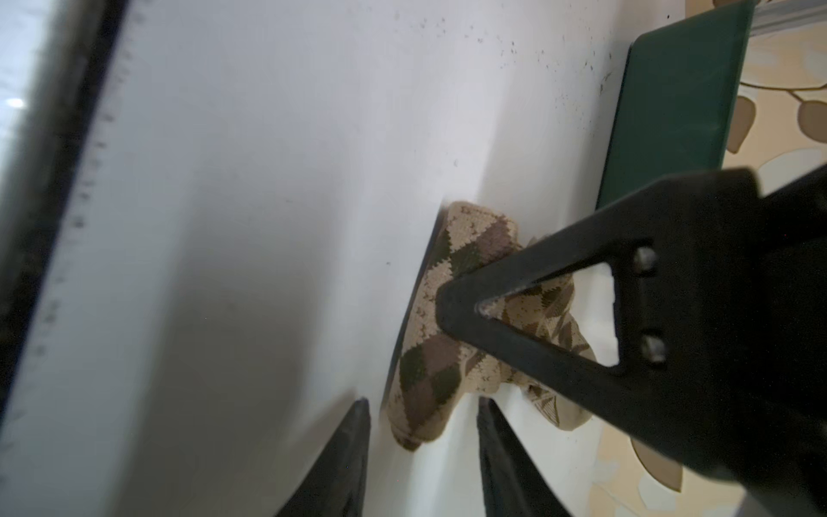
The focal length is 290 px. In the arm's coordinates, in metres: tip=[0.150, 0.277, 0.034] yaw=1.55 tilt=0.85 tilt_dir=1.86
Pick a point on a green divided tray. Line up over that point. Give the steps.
Green divided tray: at (682, 76)
Where the gripper would land: (368, 379)
Gap right in the image ≈ 0.306 m
Gap up in the image ≈ 0.152 m
Image right, in the arm's axes = (cos(yaw), sin(yaw)) = (cos(1.55), sin(1.55)) = (0.021, 1.000)
Image up, in the arm's axes = (-sin(yaw), cos(yaw)) = (-1.000, 0.021)
Move = gap right × image right + gap up × image up = 0.306 × (0.021, 1.000) + 0.152 × (-1.000, 0.021) = (-0.146, 0.309) m
Goal = tip + move = (0.150, 0.277) + (-0.146, 0.309) = (0.004, 0.586) m
Length of the move = √((-0.146)² + 0.309²) = 0.342 m
Lined up before moving (within 0.02 m)? 0.342 ≥ 0.02, so no
